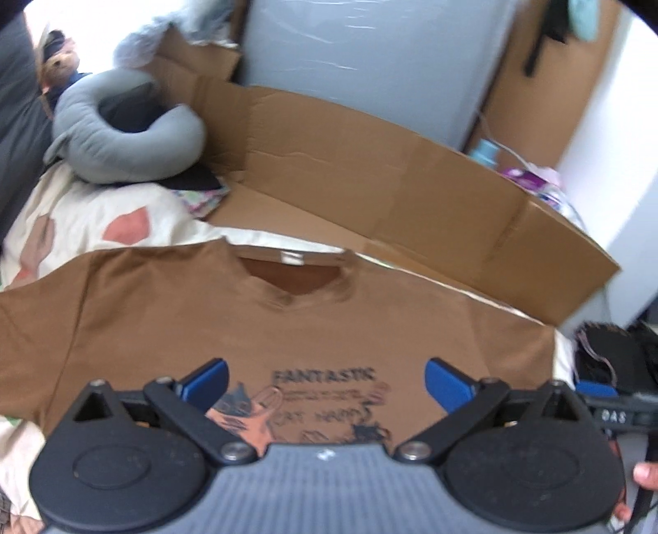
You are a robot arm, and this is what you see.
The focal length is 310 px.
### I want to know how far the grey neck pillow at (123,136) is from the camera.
It's 341 millimeters away.

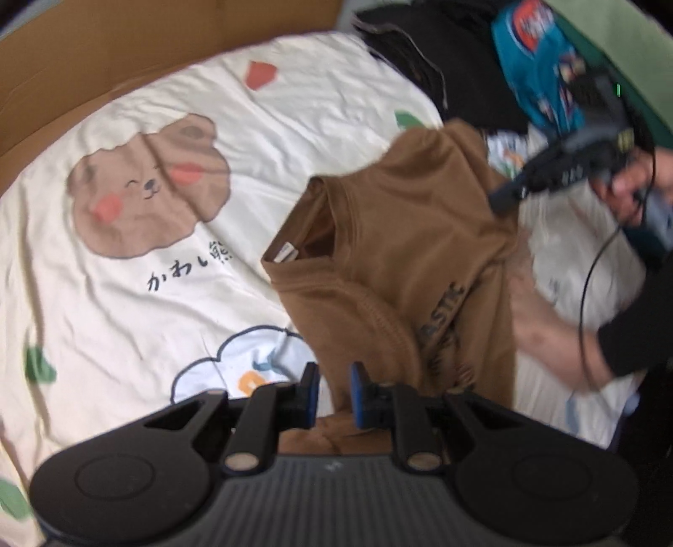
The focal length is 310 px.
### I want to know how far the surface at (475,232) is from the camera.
It's 301 millimeters away.

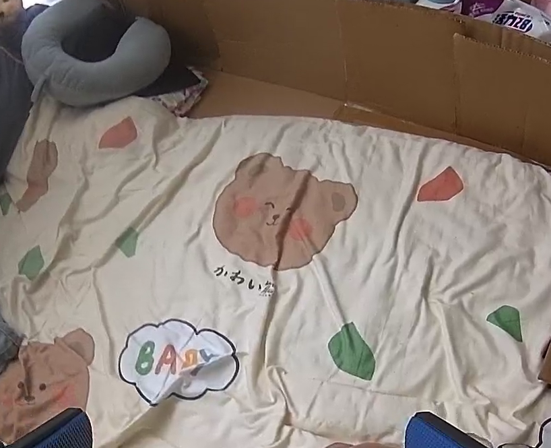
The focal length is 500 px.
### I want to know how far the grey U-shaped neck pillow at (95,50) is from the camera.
It's 942 millimeters away.

